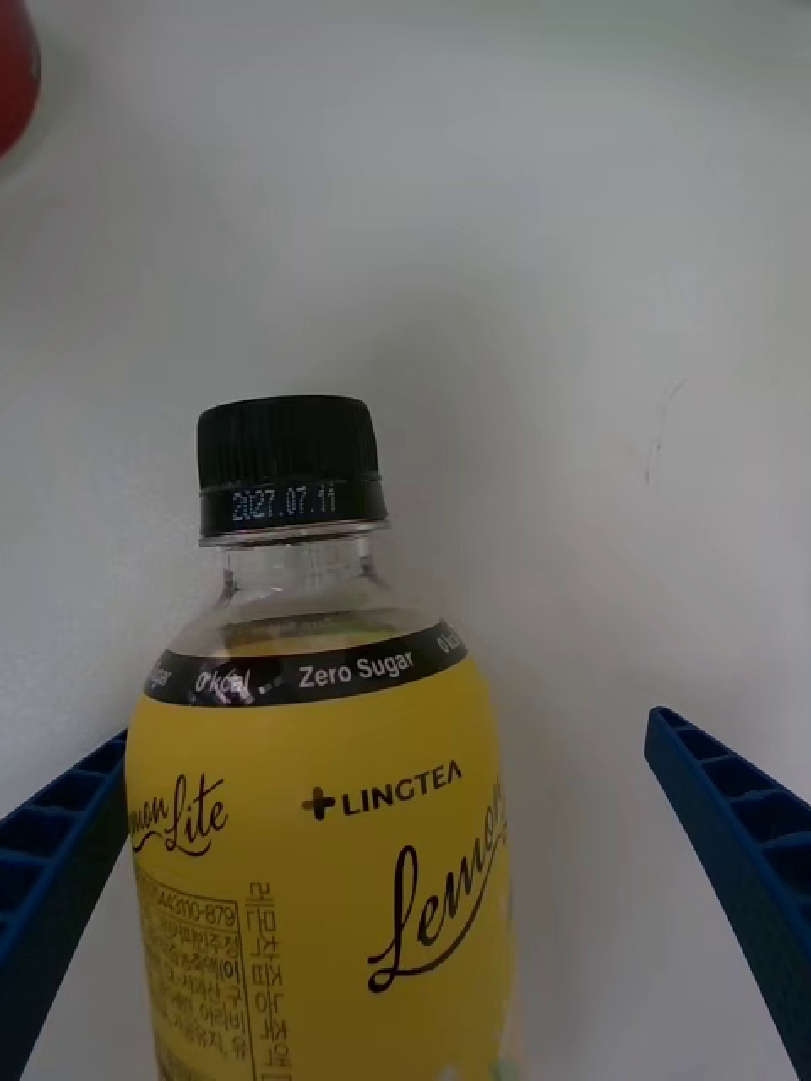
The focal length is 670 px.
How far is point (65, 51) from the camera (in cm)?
13.6
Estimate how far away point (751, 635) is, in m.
0.17
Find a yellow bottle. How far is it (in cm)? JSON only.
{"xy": [321, 845], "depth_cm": 8.6}
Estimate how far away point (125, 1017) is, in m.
0.14
